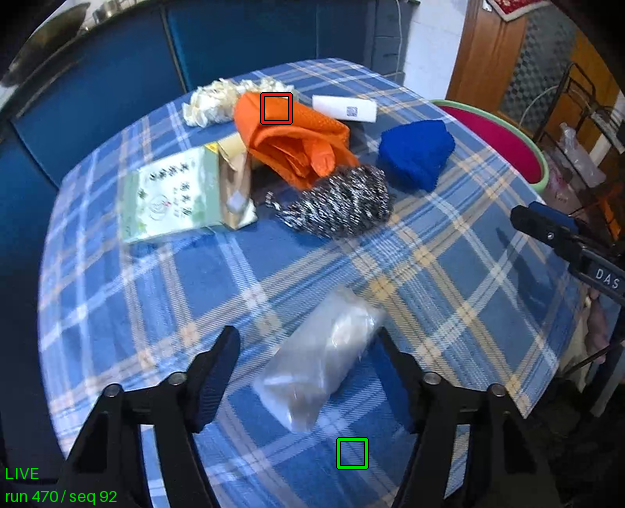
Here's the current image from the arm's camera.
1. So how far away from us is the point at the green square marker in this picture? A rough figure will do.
10 cm
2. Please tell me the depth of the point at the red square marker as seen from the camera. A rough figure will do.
12 cm
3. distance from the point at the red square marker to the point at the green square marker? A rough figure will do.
20 cm
